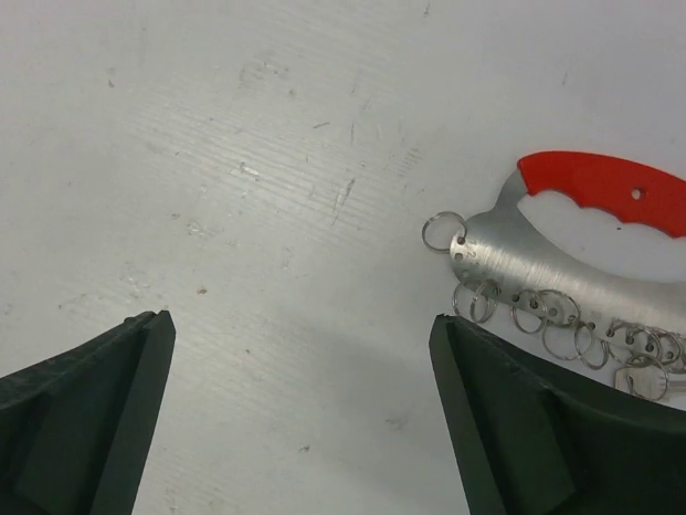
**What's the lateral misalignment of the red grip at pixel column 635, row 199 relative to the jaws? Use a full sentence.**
Measured left/right from the fingertips, the red grip at pixel column 635, row 199 sits 170 mm right.

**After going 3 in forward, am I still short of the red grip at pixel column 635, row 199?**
Yes.

